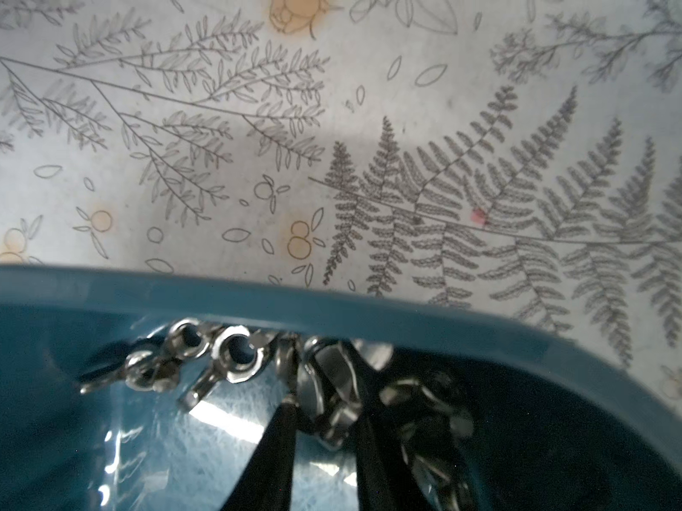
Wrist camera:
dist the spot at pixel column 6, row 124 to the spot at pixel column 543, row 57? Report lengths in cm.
20.6
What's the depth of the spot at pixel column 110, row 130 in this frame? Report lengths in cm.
10.7
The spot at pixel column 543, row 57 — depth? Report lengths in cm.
10.7
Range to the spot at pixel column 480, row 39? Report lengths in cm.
10.7
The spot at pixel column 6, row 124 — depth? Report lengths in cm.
10.7
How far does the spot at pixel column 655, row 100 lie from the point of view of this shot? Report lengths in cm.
10.6
